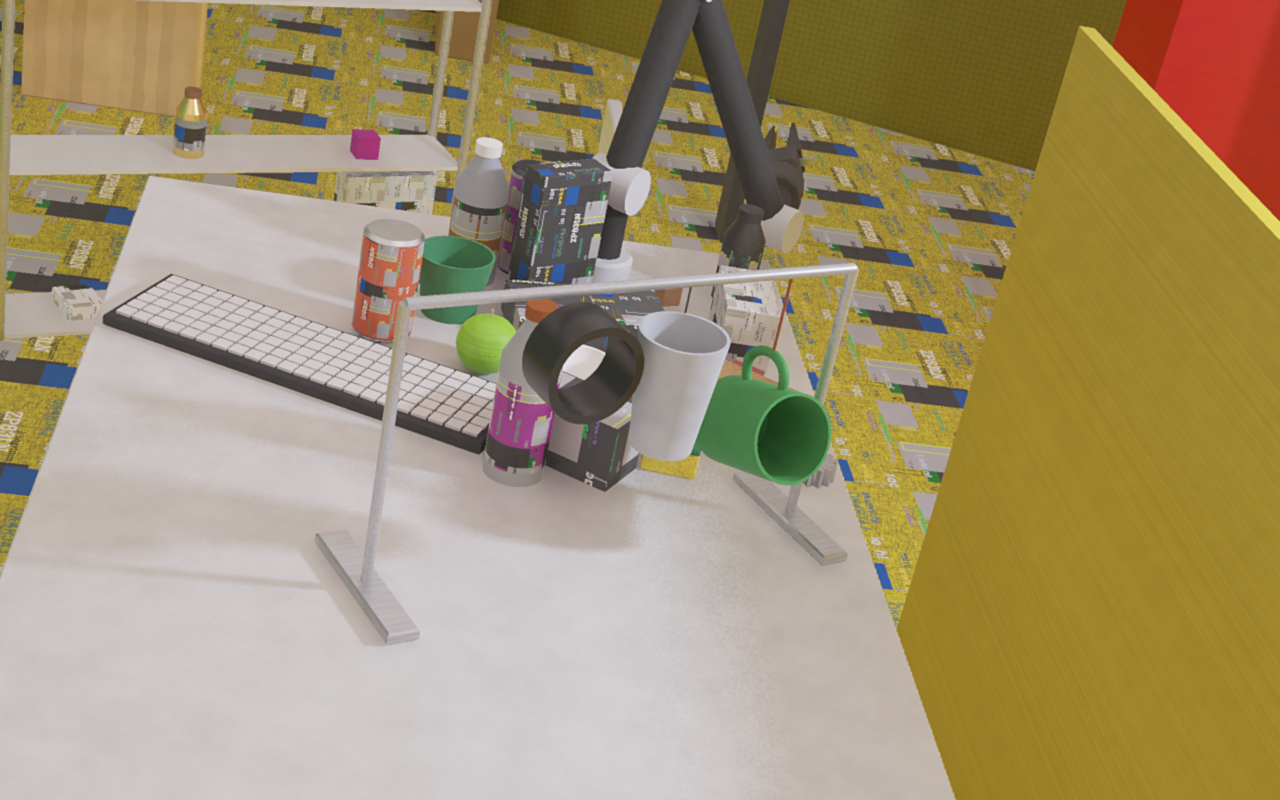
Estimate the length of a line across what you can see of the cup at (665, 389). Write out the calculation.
True span ≈ 13.1 cm
Opposite edges: (644, 454), (691, 314)
Span in the image = √((691 - 644)² + (454 - 314)²) = 148 px
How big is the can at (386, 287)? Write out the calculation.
True span ≈ 13.3 cm
Opposite edges: (380, 342), (395, 220)
Span in the image = √((395 - 380)² + (342 - 220)²) = 123 px
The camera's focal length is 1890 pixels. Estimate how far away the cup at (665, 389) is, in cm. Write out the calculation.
Distance = focal length · true span / span in the image = 1890 · 13.1 / 148 = 167.3 cm
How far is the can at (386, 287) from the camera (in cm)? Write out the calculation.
Distance = focal length · true span / span in the image = 1890 · 13.3 / 123 = 204.4 cm
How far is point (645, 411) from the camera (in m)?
1.646
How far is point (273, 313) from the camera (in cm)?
203.3
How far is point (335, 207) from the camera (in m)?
2.352
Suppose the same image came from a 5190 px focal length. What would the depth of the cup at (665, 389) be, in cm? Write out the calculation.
Distance = focal length · true span / span in the image = 5190 · 13.1 / 148 = 459.4 cm
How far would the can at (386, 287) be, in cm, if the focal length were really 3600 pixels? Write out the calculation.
Distance = focal length · true span / span in the image = 3600 · 13.3 / 123 = 389.3 cm
